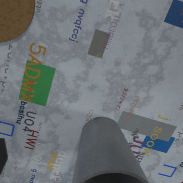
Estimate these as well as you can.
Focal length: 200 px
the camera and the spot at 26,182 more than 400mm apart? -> Nope.
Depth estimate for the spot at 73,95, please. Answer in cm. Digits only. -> 25.0
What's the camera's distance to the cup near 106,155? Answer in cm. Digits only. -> 18.0
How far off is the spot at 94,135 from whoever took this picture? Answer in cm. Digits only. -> 22.0
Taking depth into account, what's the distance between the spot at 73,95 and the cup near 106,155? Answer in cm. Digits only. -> 9.5
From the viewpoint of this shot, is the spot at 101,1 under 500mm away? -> Yep.
